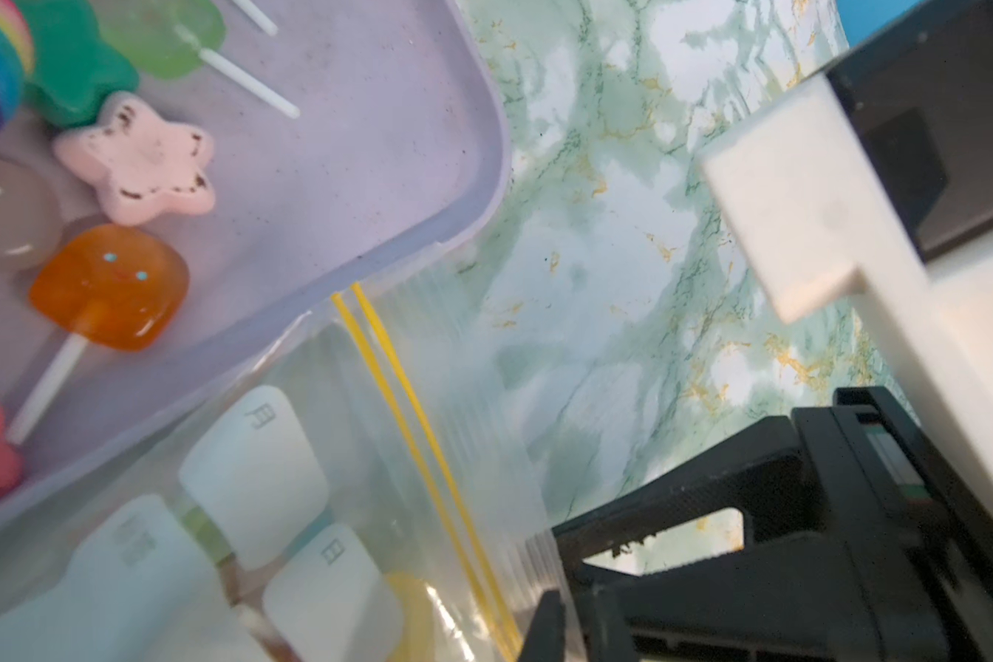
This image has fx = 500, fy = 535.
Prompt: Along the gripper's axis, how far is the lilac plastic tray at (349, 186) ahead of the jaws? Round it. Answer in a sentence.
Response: The remaining forward travel before the fingers are even with the lilac plastic tray at (349, 186) is 0.07 m.

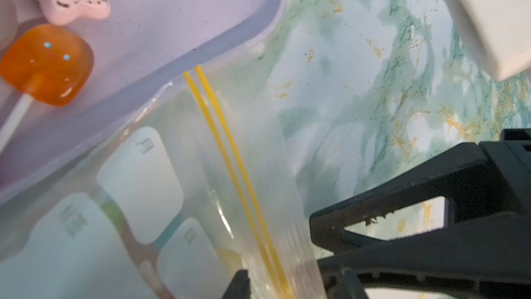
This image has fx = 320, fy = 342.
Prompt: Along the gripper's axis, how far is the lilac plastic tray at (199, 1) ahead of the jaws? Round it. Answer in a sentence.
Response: The remaining forward travel before the fingers are even with the lilac plastic tray at (199, 1) is 0.08 m.

